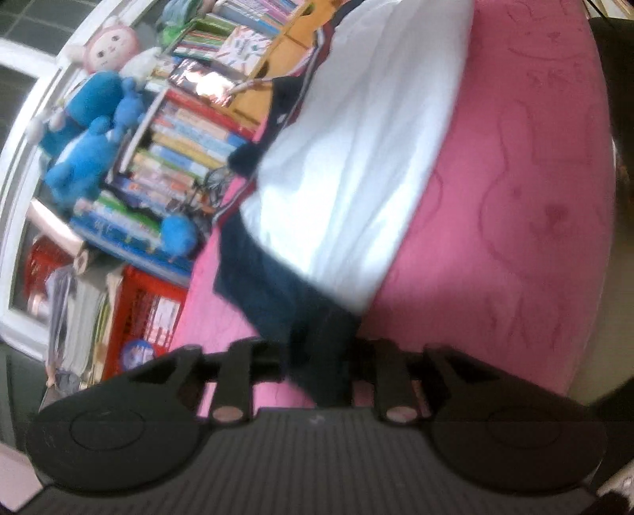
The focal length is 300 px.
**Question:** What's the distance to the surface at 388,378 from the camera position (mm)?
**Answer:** 75 millimetres

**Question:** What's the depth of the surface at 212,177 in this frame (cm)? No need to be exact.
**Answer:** 56 centimetres

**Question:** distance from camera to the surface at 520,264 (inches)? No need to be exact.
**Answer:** 4 inches

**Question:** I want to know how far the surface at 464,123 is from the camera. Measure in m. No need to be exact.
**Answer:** 0.14 metres

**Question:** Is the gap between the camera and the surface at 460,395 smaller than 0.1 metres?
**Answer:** yes

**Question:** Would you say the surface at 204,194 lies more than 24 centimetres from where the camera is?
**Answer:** yes

